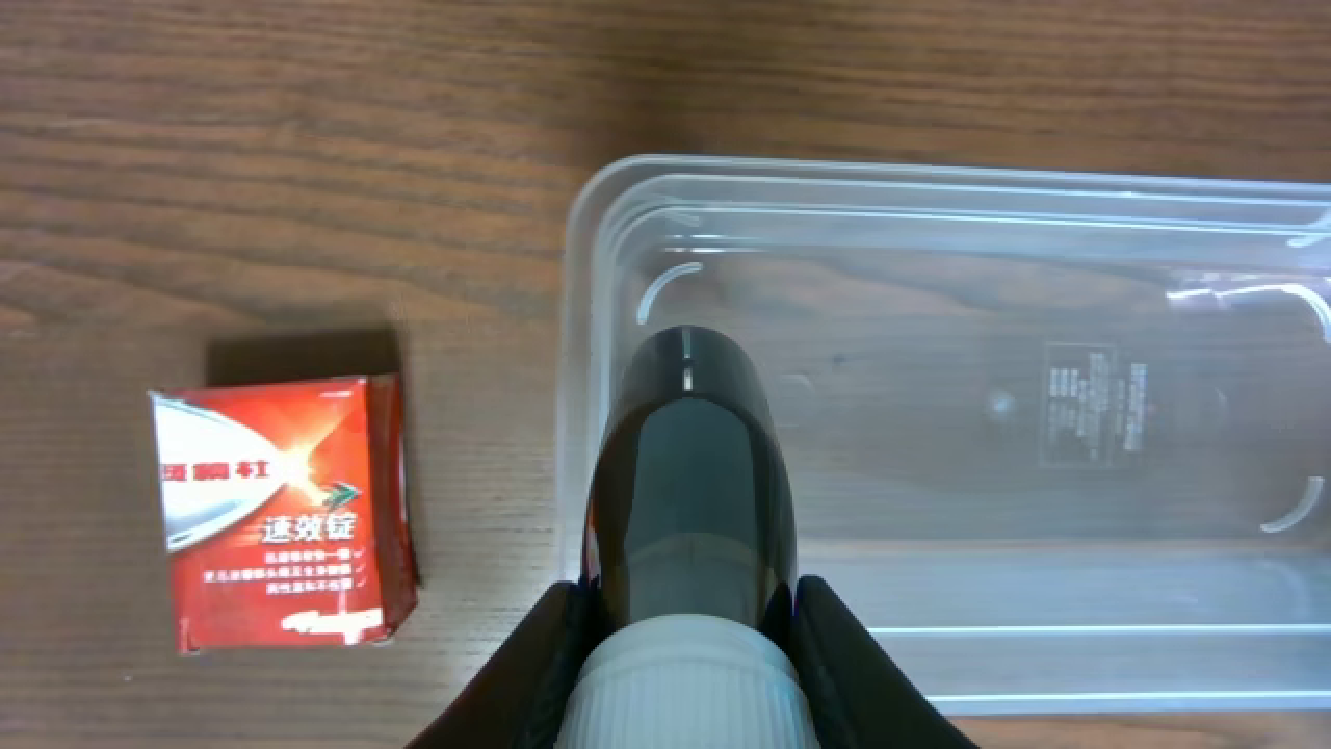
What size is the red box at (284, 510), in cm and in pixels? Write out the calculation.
Physical size ≈ 8.4 cm
Opposite edges: (275, 385), (295, 646)
Size in the image = √((295 − 275)² + (646 − 385)²) = 262 px
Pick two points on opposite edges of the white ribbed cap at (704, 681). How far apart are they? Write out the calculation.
Physical size ≈ 2.3 cm
Opposite edges: (579, 681), (797, 681)
Size in the image = 797 − 579 = 218 px
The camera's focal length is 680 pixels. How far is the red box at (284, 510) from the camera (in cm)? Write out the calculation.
Depth = focal length × physical size / size in the image = 680 × 8.4 / 262 = 21.8 cm
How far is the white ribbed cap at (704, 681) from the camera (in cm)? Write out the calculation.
Depth = focal length × physical size / size in the image = 680 × 2.3 / 218 = 7.2 cm
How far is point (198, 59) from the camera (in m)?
0.23
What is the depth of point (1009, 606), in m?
0.27
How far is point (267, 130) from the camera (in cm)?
23.7
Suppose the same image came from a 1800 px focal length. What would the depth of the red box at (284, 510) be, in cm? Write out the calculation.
Depth = focal length × physical size / size in the image = 1800 × 8.4 / 262 = 57.7 cm
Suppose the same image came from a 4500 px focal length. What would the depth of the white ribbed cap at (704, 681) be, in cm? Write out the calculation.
Depth = focal length × physical size / size in the image = 4500 × 2.3 / 218 = 47.5 cm
